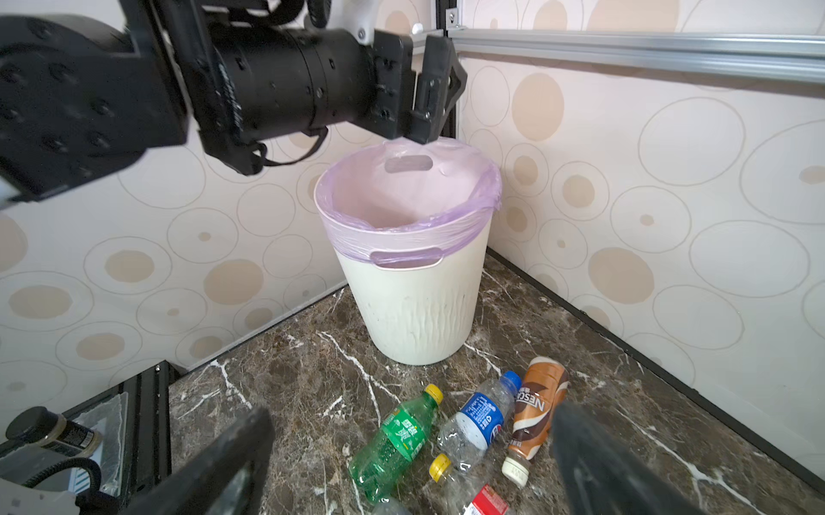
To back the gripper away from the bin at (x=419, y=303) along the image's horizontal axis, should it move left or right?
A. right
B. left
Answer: B.
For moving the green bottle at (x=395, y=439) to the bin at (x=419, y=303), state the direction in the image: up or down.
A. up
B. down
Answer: A.
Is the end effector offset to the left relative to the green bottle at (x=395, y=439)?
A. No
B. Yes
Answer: A.
